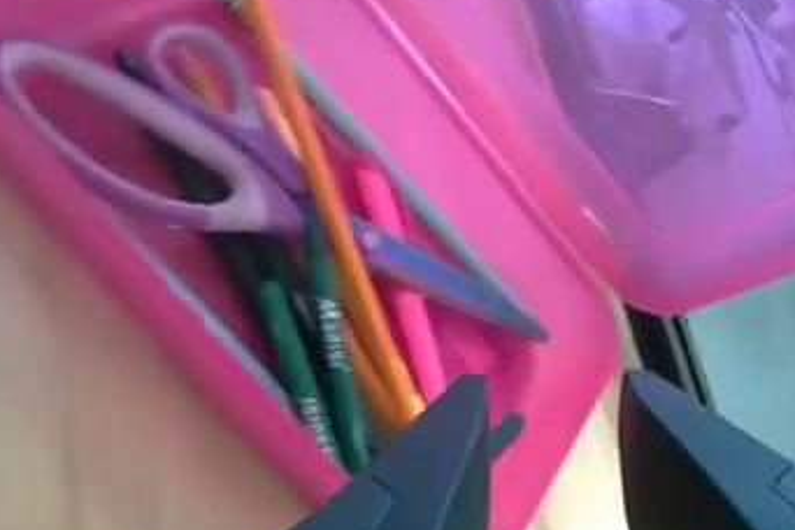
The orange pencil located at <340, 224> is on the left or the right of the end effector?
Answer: left
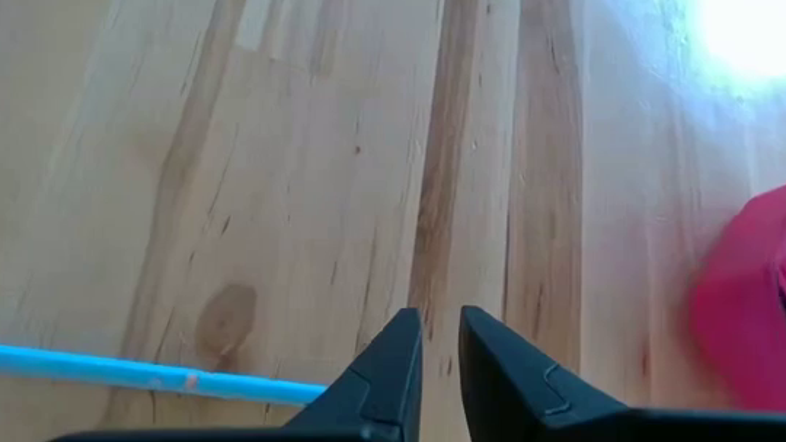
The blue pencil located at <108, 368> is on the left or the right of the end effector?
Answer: left
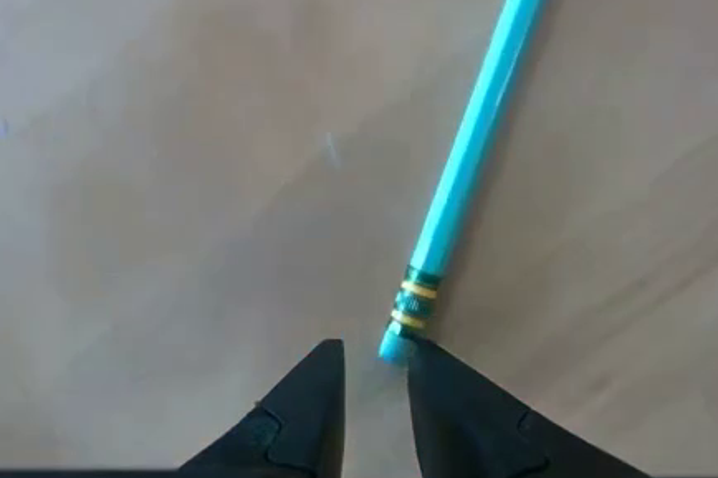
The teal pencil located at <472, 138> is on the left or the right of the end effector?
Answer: right
